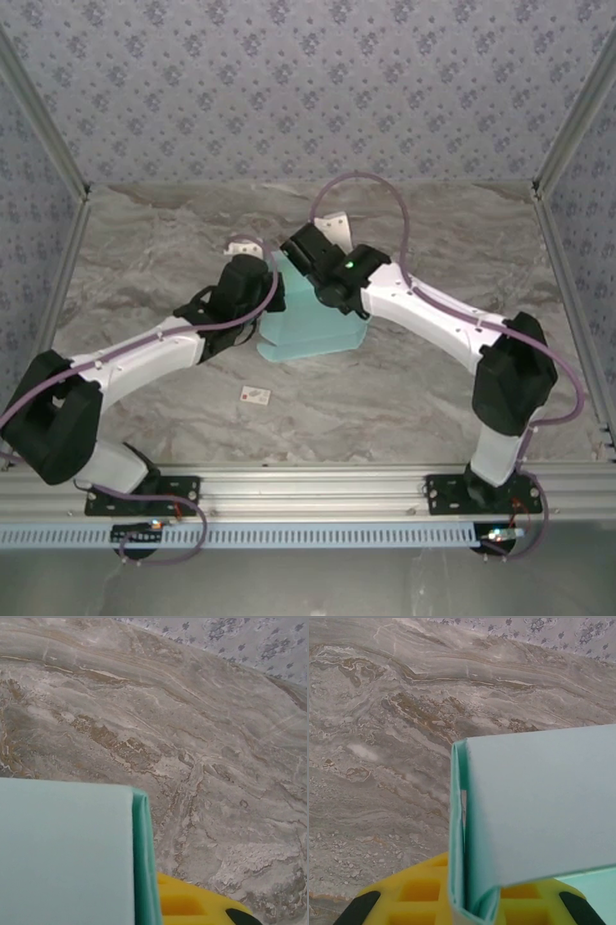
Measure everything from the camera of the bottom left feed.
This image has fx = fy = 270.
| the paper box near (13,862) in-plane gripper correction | left by 2.6 cm, up by 2.6 cm |
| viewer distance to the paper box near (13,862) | 6.4 cm |
